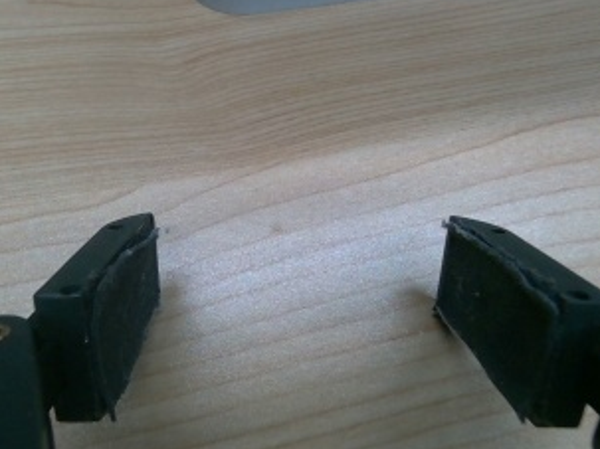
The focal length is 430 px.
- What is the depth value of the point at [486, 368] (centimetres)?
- That's 8 cm.
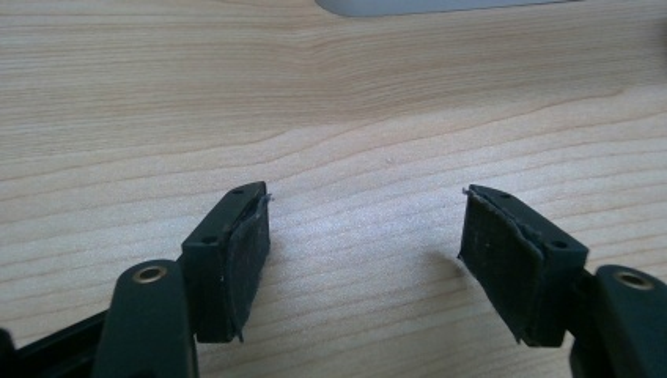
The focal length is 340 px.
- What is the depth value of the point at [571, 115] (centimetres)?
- That's 15 cm.
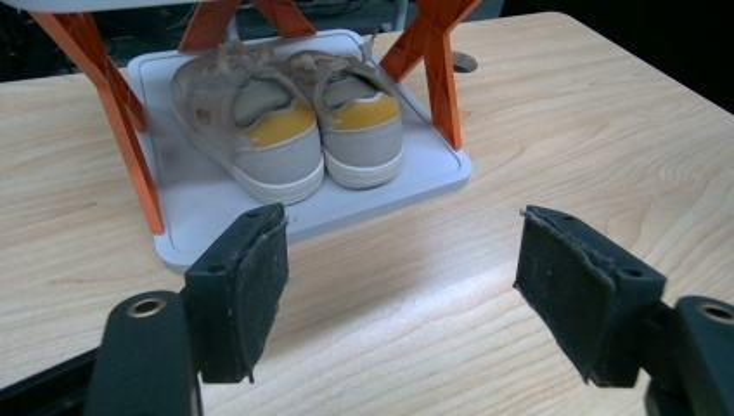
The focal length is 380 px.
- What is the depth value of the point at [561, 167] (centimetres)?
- That's 34 cm.
